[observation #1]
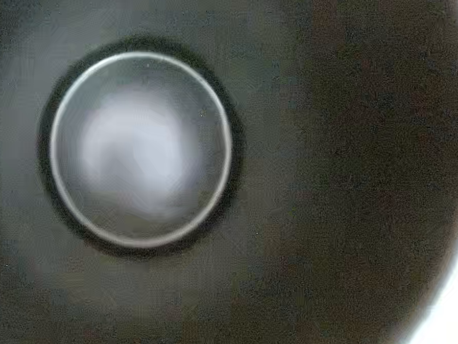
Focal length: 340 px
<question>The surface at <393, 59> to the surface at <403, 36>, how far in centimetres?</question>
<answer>0.4 cm</answer>
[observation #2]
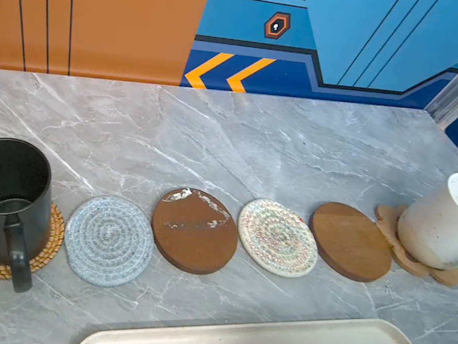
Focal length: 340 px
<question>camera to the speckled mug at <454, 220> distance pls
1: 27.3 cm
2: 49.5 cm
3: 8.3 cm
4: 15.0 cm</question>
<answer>2</answer>
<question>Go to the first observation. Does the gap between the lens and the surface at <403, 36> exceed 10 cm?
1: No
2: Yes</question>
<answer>1</answer>
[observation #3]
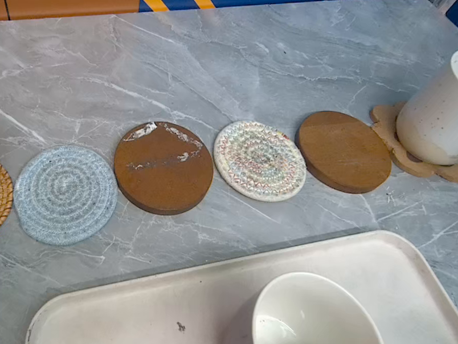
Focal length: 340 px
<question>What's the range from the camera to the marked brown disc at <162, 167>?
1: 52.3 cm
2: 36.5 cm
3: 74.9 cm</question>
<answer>2</answer>
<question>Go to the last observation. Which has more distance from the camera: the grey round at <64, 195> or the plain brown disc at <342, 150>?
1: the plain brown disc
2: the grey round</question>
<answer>1</answer>
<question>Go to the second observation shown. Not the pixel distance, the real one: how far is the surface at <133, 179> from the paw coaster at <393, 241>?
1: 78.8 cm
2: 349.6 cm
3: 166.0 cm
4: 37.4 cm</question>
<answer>4</answer>
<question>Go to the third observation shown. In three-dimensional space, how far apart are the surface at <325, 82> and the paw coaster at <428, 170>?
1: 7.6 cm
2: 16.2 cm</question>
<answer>2</answer>
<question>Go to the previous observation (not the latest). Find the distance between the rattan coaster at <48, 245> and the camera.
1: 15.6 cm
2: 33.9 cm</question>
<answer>2</answer>
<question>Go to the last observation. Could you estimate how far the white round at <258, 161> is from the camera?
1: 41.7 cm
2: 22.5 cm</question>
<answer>1</answer>
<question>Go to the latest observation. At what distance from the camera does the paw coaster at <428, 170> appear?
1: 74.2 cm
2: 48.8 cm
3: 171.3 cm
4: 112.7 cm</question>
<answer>2</answer>
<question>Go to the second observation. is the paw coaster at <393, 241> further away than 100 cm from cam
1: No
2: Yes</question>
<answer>1</answer>
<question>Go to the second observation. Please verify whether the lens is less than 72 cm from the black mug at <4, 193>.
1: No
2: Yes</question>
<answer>2</answer>
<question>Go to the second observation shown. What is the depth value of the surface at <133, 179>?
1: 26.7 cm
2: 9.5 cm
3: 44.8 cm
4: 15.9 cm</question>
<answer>3</answer>
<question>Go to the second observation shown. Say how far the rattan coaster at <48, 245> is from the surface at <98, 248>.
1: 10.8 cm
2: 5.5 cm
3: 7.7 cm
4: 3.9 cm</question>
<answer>2</answer>
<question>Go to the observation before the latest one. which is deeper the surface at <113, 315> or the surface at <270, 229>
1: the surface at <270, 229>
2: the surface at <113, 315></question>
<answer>1</answer>
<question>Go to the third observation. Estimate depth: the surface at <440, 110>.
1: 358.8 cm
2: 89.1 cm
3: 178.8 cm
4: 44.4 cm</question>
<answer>4</answer>
